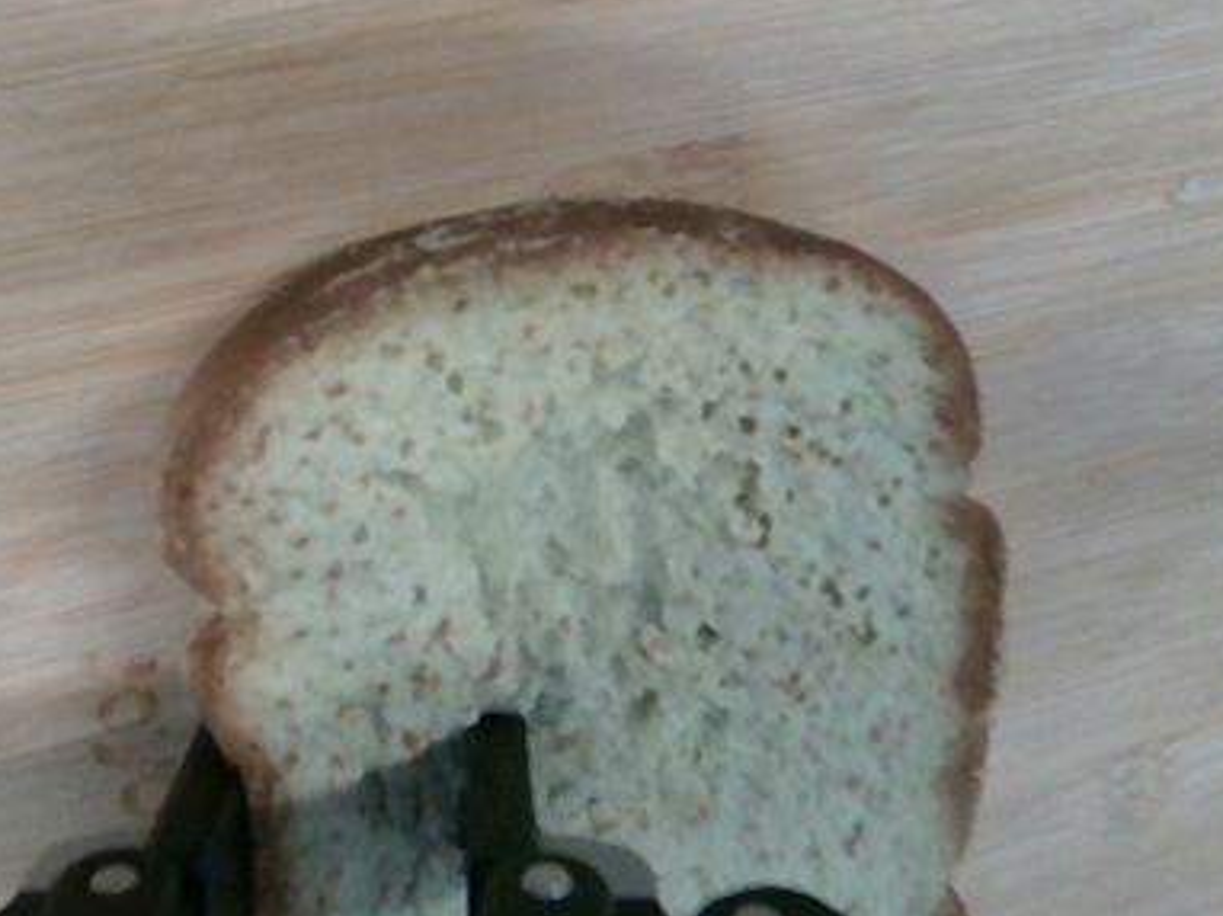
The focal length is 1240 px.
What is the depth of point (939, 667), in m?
0.16
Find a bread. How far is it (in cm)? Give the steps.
Position in the image: (609, 469)
Opposite edges: (191, 677), (997, 600)
Size in pixels = sqrt((997 - 191)**2 + (677 - 600)**2) = 810 px
Real size ~ 10.2 cm
Distance = focal length * real size / size in pixels = 1240 * 10.2 / 810 = 15.6 cm
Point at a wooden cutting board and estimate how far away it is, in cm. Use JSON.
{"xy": [1000, 43], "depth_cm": 15.9}
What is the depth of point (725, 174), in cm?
15.6
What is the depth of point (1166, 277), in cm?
17.5
